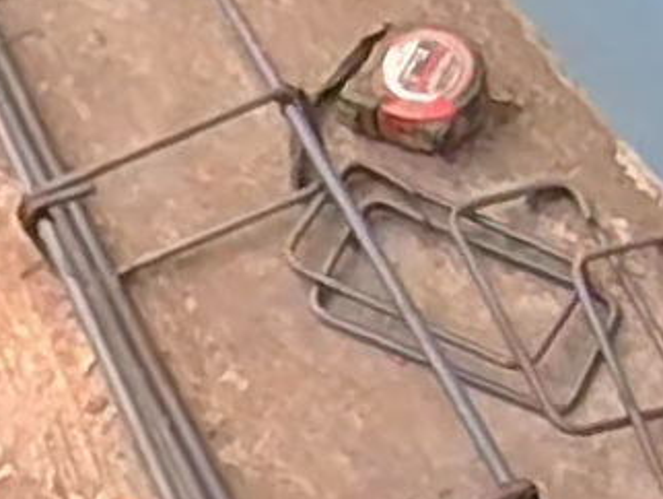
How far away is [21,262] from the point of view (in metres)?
0.766

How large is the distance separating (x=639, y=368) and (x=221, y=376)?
21.0cm

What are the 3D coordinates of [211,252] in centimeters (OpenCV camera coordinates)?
(-6.3, 0.2, 76.0)

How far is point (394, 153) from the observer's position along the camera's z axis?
2.604ft

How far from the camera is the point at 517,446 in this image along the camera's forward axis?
0.677m

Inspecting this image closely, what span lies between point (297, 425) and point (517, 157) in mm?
198

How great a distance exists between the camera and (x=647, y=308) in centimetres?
71.4

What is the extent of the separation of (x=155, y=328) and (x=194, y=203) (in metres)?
0.081

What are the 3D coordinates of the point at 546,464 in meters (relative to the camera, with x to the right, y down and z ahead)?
(0.104, 0.104, 0.672)

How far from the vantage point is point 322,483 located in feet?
2.231

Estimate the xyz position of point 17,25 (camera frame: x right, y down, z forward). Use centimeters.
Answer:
(-18.0, -12.8, 85.9)

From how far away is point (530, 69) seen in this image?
2.641 feet

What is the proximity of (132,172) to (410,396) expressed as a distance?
0.671 ft

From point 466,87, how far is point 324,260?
11.9cm

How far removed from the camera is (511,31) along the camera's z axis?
816mm

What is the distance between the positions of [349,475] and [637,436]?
0.461ft

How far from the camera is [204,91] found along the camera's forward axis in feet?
2.679

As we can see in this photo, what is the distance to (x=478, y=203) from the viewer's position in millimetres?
762
